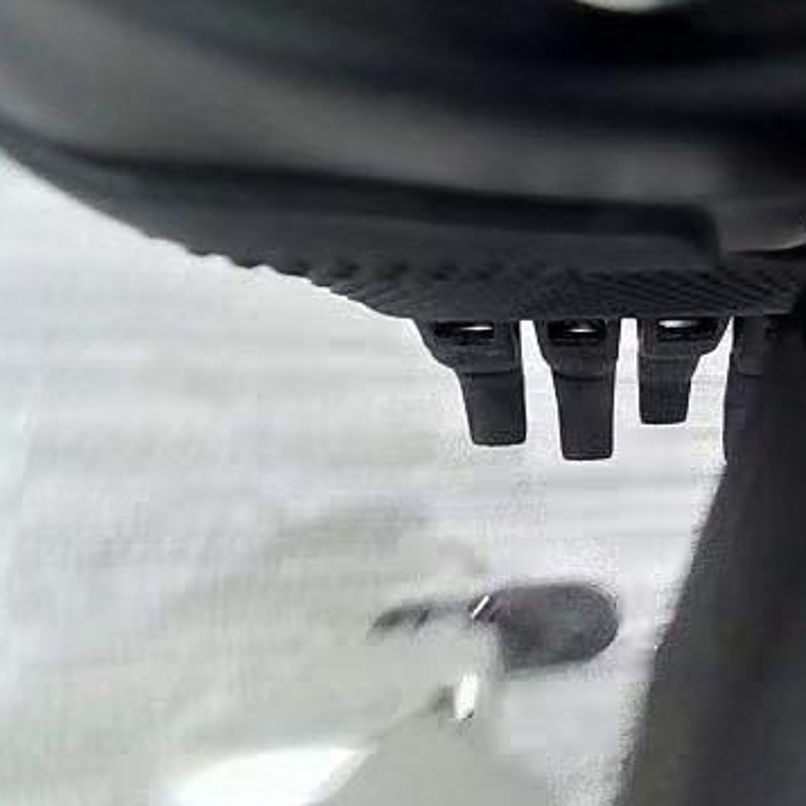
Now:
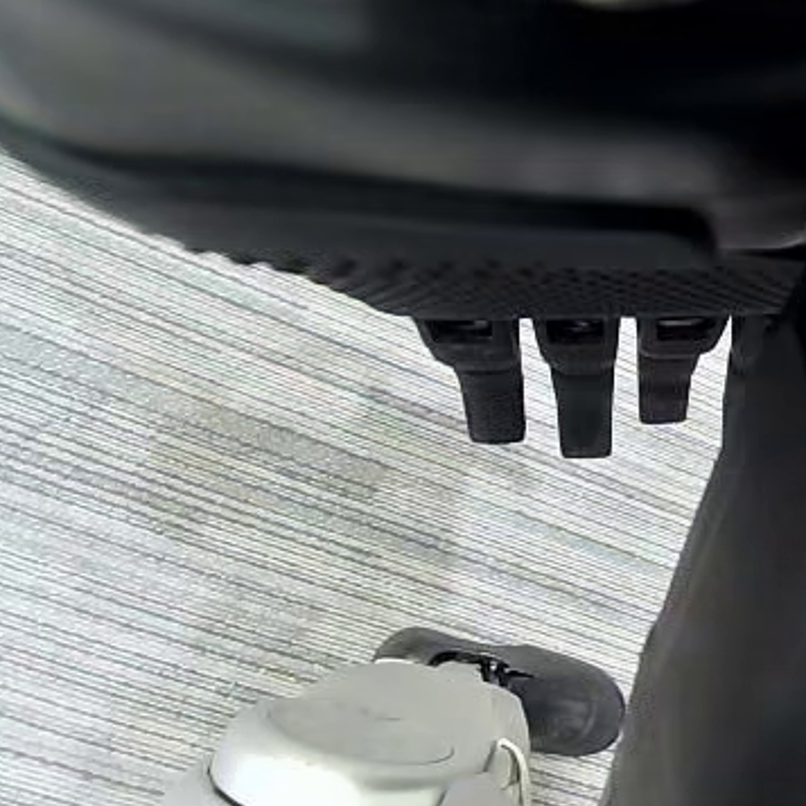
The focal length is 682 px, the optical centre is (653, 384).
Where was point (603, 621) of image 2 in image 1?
hidden
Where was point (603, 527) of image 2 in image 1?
hidden
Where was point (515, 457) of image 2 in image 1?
hidden
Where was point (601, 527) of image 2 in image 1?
hidden
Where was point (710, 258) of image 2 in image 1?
on the gripper
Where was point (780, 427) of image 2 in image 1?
on the gripper
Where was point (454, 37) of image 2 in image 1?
on the gripper
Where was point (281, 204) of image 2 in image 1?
on the gripper
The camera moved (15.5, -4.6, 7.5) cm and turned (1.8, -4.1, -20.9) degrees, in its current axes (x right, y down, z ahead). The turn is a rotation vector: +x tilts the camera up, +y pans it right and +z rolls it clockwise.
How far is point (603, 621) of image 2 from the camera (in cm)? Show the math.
Match in image 1: hidden, so can't triangulate
Depth ~ 55.5 cm
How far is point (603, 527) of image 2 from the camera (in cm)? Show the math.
Match in image 1: hidden, so can't triangulate
Depth ~ 55.9 cm
